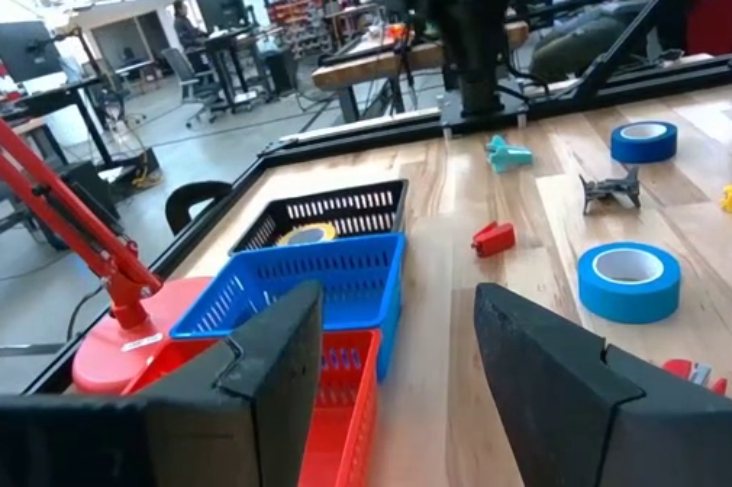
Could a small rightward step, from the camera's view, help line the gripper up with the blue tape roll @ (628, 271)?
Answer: Yes
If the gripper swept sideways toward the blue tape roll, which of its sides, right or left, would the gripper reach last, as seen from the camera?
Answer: Right
